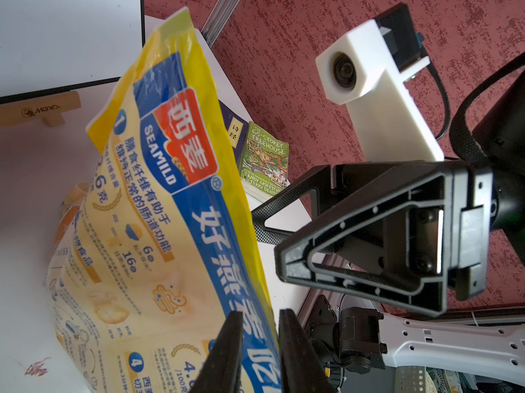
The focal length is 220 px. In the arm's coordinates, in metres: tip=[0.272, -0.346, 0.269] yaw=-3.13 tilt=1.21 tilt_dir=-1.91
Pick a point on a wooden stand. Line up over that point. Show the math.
Wooden stand: at (4, 118)
Spot straight below the gripper: (256, 320)
Offset right in the image ≈ -0.169 m
Offset up in the image ≈ 0.176 m
Image right, in the arm's axes = (cos(yaw), sin(yaw)) = (cos(-3.13), sin(-3.13)) = (-1.000, -0.012)
Image up, in the arm's axes = (-sin(yaw), cos(yaw)) = (0.012, -1.000)
Move = offset right * image right + offset up * image up = -0.169 * (-1.000, -0.012) + 0.176 * (0.012, -1.000) = (0.171, -0.174) m
New position = tip + move = (0.272, -0.346) + (0.171, -0.174) = (0.443, -0.520) m
Length of the move = sqrt(0.171^2 + (-0.174)^2) = 0.244 m
Already lined up (within 0.02 m)? 0.244 >= 0.02, so no
